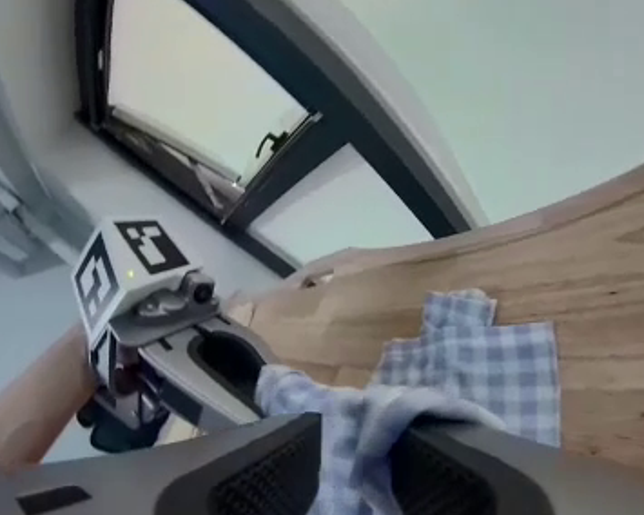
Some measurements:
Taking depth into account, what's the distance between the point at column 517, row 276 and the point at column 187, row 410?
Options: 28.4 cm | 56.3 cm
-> 28.4 cm
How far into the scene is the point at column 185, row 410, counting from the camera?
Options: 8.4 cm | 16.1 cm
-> 16.1 cm
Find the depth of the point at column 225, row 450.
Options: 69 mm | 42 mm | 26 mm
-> 69 mm
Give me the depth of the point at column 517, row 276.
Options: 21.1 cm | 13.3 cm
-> 21.1 cm
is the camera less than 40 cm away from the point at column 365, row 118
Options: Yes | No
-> No
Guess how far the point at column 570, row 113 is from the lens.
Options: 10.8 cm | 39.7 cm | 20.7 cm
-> 39.7 cm
